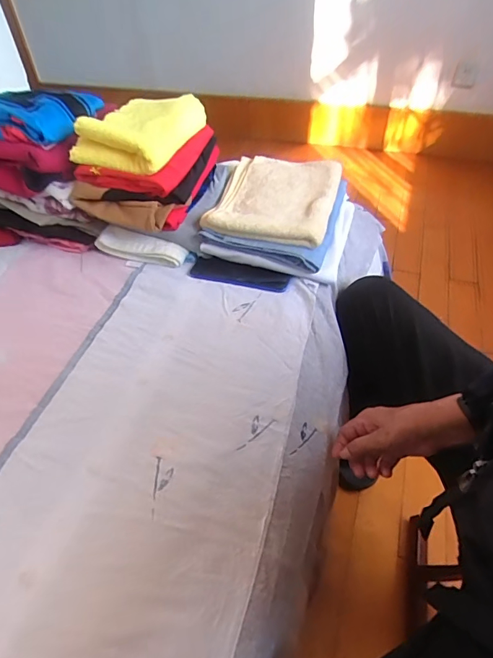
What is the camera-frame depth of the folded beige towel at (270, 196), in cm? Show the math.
Opposite edges: (204, 213), (331, 212)
Real span across the line of sight ≈ 22.4 cm
Apparent span = √((331 − 204)² + (213 − 212)²) = 127 px
Focal length ≈ 430 px
Distance from the camera = focal length × real span / apparent span = 430 × 22.4 / 127 = 75.8 cm
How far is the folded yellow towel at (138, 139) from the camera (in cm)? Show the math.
Opposite edges: (74, 132), (206, 121)
Real span across the line of sight ≈ 21.7 cm
Apparent span = √((206 − 74)² + (132 − 121)²) = 132 px
Distance from the camera = focal length × real span / apparent span = 430 × 21.7 / 132 = 70.7 cm
